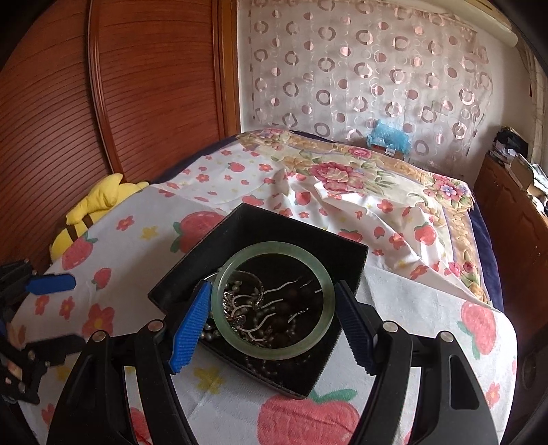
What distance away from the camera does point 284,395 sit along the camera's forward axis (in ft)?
0.41

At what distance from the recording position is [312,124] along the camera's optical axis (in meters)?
1.80

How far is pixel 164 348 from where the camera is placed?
6.3 centimetres

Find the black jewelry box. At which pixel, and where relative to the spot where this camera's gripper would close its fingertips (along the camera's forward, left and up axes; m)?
(346, 255), offset (0.040, -0.060, 0.016)

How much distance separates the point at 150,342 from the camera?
0.06 meters

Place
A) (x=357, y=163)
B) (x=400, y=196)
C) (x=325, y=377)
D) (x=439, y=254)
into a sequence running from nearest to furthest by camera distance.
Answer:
(x=325, y=377)
(x=439, y=254)
(x=400, y=196)
(x=357, y=163)

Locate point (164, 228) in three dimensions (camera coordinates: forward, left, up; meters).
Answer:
(0.267, 0.152, 0.003)

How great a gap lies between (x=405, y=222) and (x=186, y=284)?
68.6 centimetres

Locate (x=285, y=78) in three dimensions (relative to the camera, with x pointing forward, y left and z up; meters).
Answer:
(1.585, -0.118, 1.412)

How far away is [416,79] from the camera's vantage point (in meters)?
1.07

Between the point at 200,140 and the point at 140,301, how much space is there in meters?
1.07

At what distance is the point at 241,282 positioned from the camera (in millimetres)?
195

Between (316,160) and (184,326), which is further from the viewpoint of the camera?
(316,160)

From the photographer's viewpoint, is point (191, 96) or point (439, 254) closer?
point (439, 254)

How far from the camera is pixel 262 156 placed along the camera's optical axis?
100.7 cm

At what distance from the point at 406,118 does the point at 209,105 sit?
1.56 m

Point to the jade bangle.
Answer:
(272,300)

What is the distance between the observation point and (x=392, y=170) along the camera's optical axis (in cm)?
96.7

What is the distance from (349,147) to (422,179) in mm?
475
